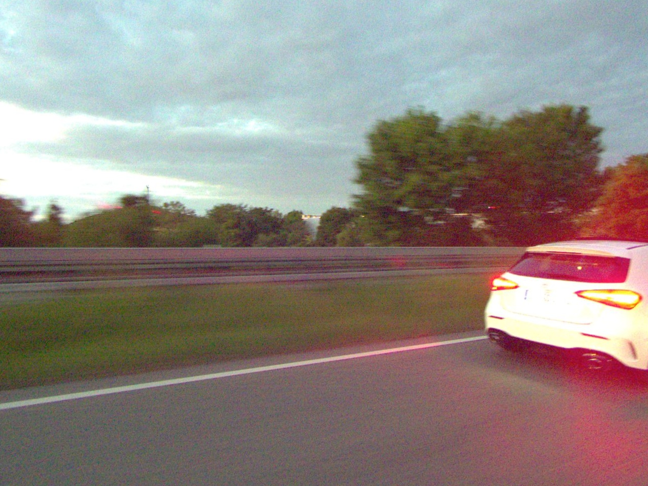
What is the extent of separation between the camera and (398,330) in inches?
280

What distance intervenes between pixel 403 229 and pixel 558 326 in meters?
25.8

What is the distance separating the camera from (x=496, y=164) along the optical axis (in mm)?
28194

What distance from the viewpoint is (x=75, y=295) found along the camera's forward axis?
6855mm

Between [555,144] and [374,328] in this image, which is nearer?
[374,328]

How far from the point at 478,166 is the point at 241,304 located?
23545mm

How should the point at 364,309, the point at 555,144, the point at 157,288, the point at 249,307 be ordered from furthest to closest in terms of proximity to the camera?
the point at 555,144
the point at 364,309
the point at 157,288
the point at 249,307

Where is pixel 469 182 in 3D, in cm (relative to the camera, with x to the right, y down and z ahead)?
(801, -327, 2797)

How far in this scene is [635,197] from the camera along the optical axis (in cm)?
4753

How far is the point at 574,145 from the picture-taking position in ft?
115

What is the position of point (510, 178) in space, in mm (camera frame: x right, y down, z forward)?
(11481, -3836, 31417)

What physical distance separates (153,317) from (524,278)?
4.37 metres

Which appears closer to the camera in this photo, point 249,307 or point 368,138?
point 249,307

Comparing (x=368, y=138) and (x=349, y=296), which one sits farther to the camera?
(x=368, y=138)

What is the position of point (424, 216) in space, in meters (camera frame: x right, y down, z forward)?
(5.98, -1.53, 30.13)

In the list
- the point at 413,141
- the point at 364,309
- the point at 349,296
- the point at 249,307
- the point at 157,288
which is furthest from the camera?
the point at 413,141

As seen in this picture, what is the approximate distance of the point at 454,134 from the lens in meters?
29.8

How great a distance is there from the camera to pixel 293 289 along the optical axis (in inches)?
345

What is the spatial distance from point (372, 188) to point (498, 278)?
2508 cm

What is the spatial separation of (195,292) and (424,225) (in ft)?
78.2

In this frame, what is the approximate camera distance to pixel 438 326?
17.0ft

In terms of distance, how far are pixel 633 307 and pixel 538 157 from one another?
3128cm

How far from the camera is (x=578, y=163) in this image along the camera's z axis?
3501 cm
